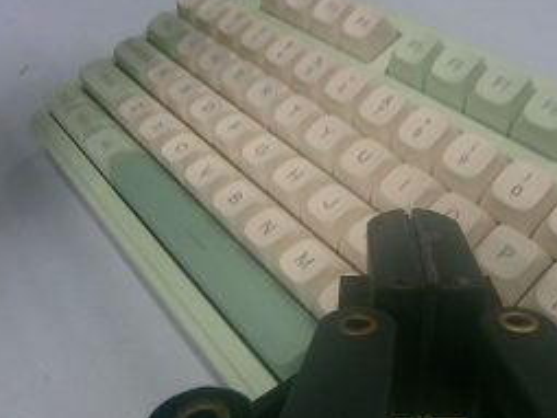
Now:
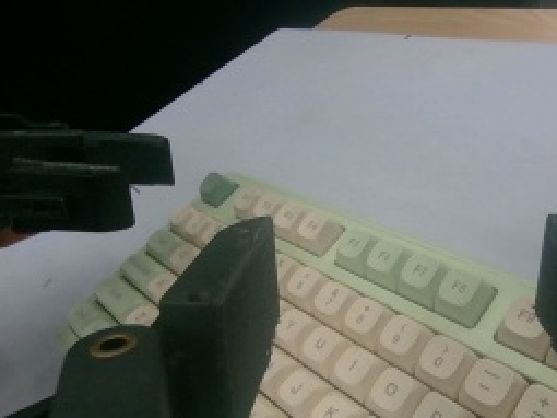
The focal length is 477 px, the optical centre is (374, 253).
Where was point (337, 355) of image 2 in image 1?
[384, 171]
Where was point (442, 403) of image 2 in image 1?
[515, 239]
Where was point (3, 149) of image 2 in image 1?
out of view
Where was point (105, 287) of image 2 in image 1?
[95, 71]
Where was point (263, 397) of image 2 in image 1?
[287, 210]
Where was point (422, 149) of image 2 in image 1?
out of view
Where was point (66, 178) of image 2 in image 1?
moved
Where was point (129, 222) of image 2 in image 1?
moved
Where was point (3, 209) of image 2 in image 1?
out of view
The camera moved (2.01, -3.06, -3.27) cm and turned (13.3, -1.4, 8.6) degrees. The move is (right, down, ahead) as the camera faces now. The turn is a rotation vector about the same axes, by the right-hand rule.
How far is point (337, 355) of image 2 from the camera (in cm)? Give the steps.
In image 1: (384, 171)
Lens distortion: small
Without the rotation = (384, 171) rotated by (-13.3, 1.4, -8.6) degrees = (392, 281)
Shift in y = 281 − 355 = -74 px
Pixels from centre = 281 − 253 = 28 px
Depth = (focal length × move down − pixels from centre × move ahead) ÷ shift = (477 × (-3.06) − 28 × (-3.27)) ÷ (-74) = (-1459.62 − (-91.56)) ÷ (-74) = -1368.06 ÷ (-74) = 18.5 cm
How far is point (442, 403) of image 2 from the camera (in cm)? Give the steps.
In image 1: (515, 239)
Lens distortion: small
Without the rotation = (515, 239) rotated by (-13.3, 1.4, -8.6) degrees = (535, 328)
Shift in x = 535 − 442 = 93 px
Pixels from centre = 535 − 374 = 161 px
Depth = (focal length × move right − pixels from centre × move ahead) ÷ shift = (477 × 2.01 − 161 × (-3.27)) ÷ 93 = (958.77 − (-526.47)) ÷ 93 = 1485.24 ÷ 93 = 16.0 cm
